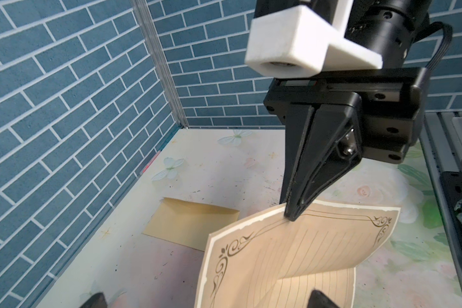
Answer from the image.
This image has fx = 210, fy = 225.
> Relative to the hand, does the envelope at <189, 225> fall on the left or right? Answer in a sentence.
Relative to my fingers, the envelope at <189, 225> is on my left.
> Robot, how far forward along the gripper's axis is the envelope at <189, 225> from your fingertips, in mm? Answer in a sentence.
The forward offset of the envelope at <189, 225> from the gripper's fingertips along the tool axis is 348mm.
